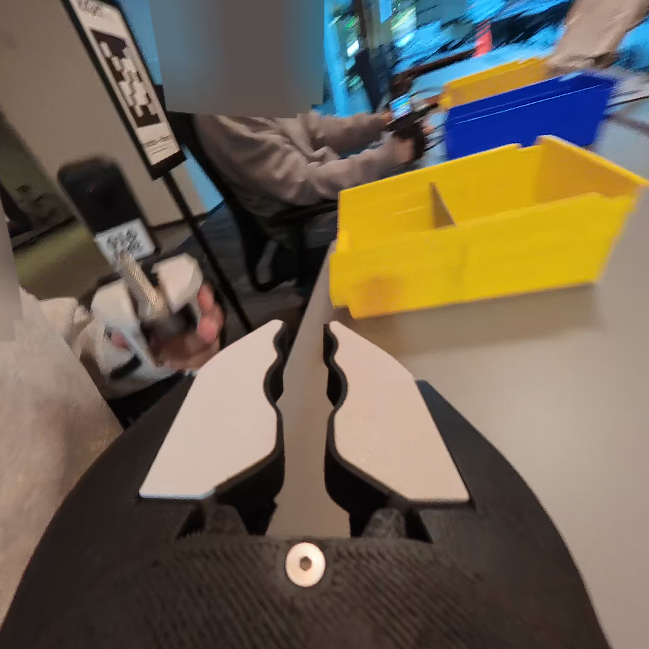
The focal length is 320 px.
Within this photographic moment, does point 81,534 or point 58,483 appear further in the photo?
point 58,483

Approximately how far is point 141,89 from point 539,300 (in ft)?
2.779

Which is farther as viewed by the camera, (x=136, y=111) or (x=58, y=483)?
(x=136, y=111)

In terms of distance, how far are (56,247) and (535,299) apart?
458.3cm

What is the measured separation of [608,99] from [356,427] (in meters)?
0.878

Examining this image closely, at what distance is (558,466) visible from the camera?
0.232 meters

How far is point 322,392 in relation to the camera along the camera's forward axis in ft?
1.111

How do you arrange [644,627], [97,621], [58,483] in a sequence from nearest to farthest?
[97,621] → [644,627] → [58,483]

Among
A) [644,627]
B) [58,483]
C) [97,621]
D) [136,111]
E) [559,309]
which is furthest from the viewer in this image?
[136,111]

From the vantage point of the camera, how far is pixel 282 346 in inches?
4.71

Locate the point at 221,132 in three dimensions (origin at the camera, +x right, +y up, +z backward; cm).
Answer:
(-26.4, 48.0, -82.4)

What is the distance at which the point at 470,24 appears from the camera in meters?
4.805

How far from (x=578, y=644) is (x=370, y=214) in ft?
1.746

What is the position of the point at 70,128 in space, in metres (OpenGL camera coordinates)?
(-2.558, 1.957, -3.196)

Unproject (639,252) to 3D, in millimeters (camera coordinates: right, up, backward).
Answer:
(354, 80, -390)

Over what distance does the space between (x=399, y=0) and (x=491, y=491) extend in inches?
264.87

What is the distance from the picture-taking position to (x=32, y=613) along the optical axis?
1.68 inches

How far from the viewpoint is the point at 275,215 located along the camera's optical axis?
0.948 meters

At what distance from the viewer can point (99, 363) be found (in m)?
0.334

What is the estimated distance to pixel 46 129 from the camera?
3.178m

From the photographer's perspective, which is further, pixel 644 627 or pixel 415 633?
pixel 644 627

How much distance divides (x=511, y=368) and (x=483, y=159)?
0.319 m

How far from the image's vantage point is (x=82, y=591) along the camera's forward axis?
45 mm
